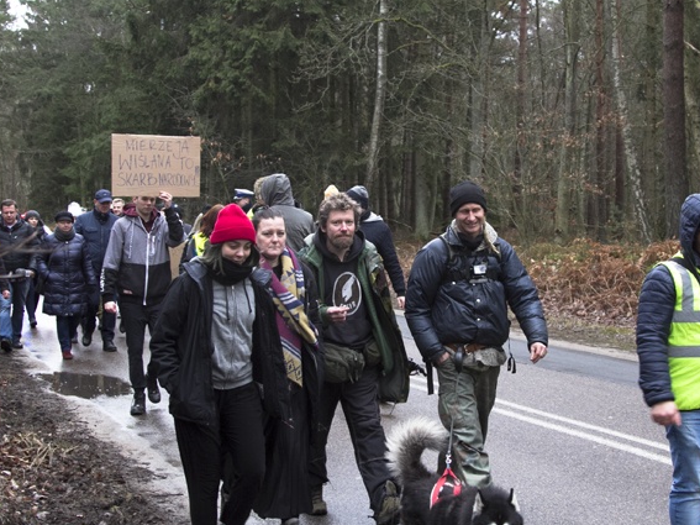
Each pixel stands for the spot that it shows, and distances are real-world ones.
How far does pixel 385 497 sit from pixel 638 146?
3251cm

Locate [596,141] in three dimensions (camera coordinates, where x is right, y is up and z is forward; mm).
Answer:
(8982, 4402, 32181)

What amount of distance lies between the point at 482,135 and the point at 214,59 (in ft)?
29.9

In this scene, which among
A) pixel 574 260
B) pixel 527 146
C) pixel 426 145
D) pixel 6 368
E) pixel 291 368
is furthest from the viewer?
pixel 426 145

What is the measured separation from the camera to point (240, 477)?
16.6ft

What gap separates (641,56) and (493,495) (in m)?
27.5

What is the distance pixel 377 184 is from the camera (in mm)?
33242

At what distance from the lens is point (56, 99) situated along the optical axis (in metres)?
42.5

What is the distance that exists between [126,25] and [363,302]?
27.8 m

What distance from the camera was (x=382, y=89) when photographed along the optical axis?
87.3 feet

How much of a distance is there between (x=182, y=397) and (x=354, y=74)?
2516 centimetres

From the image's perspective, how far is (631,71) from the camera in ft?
97.4

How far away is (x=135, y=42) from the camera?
1232 inches

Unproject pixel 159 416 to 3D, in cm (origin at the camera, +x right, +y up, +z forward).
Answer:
(-188, -153, 906)

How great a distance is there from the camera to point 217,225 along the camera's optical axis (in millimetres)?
4873

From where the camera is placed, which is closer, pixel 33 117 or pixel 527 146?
pixel 527 146

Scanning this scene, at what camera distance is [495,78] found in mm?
26108

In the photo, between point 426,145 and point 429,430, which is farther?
point 426,145

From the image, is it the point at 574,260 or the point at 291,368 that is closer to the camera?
the point at 291,368

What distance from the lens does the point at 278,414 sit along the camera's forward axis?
5.09m

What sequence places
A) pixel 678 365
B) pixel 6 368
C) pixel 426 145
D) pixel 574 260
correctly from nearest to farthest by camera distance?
pixel 678 365
pixel 6 368
pixel 574 260
pixel 426 145

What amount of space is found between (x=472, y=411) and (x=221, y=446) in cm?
149

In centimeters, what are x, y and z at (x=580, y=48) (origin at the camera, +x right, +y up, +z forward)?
(748, 692, 2865)
